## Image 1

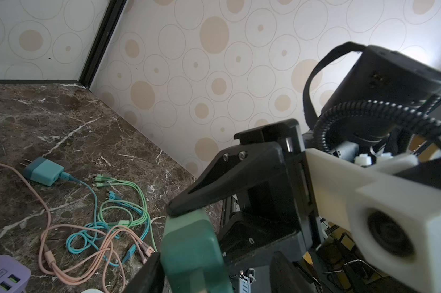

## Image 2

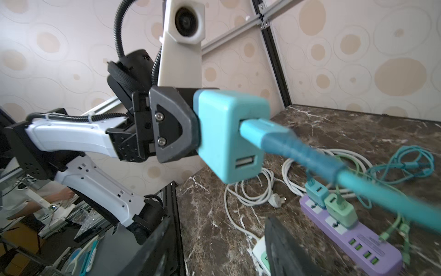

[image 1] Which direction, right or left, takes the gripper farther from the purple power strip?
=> Right.
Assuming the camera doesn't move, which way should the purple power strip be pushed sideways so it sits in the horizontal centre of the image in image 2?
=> Left.
